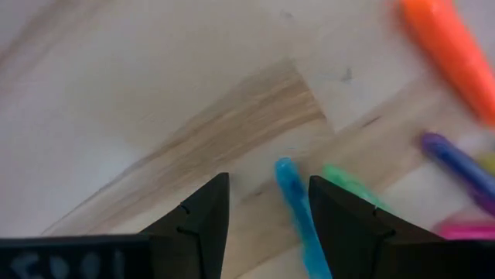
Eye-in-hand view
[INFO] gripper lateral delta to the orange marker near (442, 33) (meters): right by 0.06
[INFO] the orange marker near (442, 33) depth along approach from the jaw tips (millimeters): 8
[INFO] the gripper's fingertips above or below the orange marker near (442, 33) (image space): below
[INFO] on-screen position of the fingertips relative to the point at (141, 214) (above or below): above
